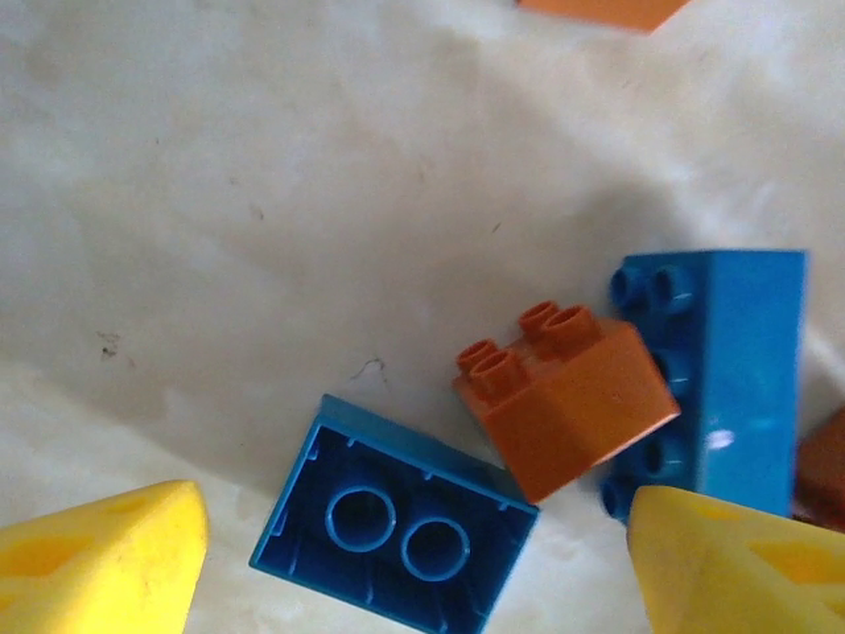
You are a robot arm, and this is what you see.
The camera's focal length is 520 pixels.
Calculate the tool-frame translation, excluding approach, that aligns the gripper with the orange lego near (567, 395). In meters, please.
The alignment correction needed for the orange lego near (567, 395) in the end effector's frame is 0.026 m right and 0.020 m up.

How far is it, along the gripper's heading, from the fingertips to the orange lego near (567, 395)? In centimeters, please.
Around 0.7 cm forward.

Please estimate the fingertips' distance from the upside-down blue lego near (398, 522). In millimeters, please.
The upside-down blue lego near (398, 522) is 14 mm away.

